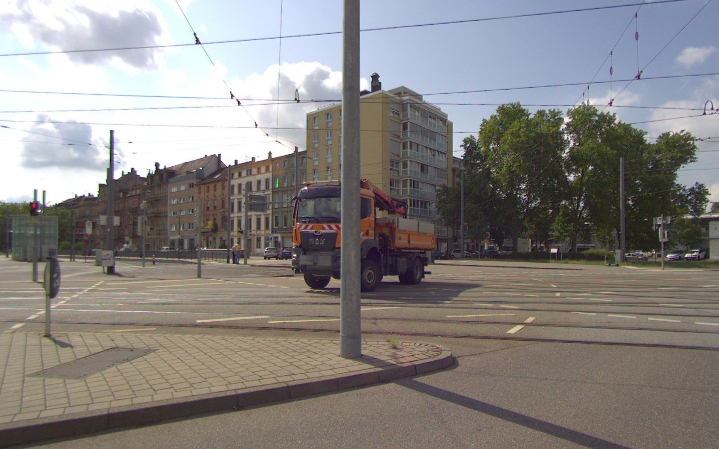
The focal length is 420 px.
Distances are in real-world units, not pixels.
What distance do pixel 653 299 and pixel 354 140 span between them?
10798 mm

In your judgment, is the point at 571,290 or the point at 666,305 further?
the point at 571,290

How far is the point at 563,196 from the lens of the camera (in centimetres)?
5479

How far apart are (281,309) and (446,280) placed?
32.9ft

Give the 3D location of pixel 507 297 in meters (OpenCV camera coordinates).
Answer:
(4.03, 1.92, 11.61)

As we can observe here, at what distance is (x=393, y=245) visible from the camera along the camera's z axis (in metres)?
15.7

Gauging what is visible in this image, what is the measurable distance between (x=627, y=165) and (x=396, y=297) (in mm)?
52253

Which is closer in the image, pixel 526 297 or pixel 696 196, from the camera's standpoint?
pixel 526 297

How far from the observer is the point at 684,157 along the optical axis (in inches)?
2322

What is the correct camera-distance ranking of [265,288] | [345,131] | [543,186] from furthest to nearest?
[543,186] > [265,288] > [345,131]

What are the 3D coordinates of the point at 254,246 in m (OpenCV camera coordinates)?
(-19.58, 4.01, 77.81)

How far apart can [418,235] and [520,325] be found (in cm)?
1030

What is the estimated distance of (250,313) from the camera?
8.45 meters

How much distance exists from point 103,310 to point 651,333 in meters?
10.2

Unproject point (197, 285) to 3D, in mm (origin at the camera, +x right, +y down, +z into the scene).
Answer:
(-5588, 2018, 14299)

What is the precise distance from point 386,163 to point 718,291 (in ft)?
159

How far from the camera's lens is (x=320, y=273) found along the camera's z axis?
1509 centimetres

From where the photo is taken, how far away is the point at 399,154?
207 feet

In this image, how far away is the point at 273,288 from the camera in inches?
539

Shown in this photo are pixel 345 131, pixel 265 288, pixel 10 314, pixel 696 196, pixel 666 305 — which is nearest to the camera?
pixel 345 131

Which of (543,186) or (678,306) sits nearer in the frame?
(678,306)

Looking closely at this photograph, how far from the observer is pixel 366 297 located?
11291mm

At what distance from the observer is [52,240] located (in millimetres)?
40343
